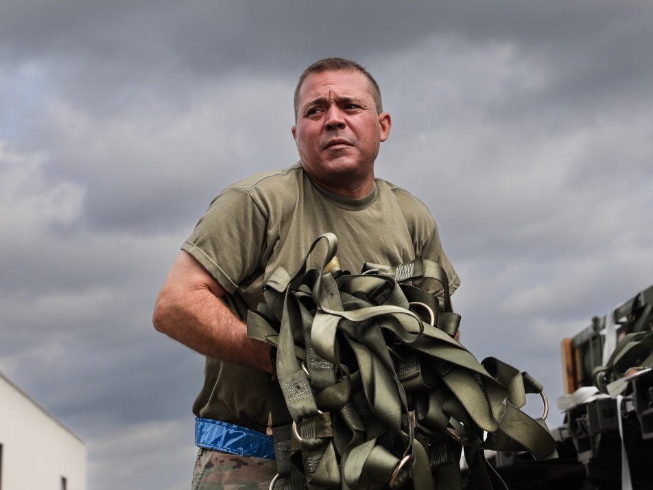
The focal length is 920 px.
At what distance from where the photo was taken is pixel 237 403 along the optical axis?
126 inches

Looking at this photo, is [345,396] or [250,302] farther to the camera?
[250,302]

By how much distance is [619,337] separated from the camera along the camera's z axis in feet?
29.3

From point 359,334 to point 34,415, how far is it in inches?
1198

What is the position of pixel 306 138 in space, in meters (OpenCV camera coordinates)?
(-0.08, -0.40, 3.45)

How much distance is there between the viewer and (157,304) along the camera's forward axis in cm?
313

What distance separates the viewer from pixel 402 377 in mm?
2716

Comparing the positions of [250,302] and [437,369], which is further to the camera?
[250,302]

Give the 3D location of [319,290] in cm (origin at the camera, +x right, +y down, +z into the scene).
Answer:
(-2, 14, 276)

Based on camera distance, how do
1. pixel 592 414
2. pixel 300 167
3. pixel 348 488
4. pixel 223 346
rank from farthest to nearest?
pixel 592 414 > pixel 300 167 > pixel 223 346 > pixel 348 488

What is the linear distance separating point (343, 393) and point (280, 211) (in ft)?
2.94

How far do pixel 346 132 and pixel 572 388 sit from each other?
8051mm

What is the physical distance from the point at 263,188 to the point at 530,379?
1.13 metres

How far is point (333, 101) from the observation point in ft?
11.4

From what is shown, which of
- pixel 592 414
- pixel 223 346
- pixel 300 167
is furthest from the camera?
pixel 592 414

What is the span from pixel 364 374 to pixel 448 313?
50 cm

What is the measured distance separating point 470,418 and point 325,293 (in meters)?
0.57

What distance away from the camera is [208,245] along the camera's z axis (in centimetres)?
315

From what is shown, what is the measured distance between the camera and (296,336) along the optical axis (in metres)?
2.75

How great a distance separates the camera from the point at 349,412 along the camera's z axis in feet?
8.51

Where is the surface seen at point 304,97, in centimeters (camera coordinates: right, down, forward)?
(-8, -57, 357)

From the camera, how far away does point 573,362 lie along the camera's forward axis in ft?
35.3

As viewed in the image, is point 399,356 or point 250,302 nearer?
point 399,356
